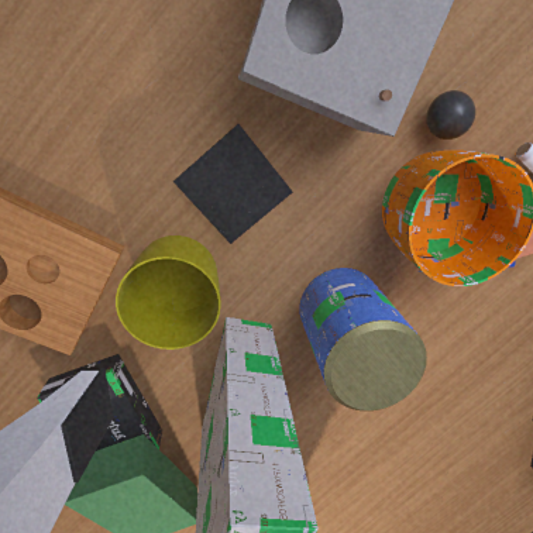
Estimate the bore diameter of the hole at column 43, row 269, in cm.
2.4

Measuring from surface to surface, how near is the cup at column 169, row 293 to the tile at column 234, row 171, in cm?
1.8

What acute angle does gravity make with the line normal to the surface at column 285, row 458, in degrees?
90

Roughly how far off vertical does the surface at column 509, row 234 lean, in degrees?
1

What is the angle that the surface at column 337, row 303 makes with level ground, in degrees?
90

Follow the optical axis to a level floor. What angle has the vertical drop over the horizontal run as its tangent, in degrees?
69

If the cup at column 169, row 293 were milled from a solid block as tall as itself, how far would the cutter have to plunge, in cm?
5.6

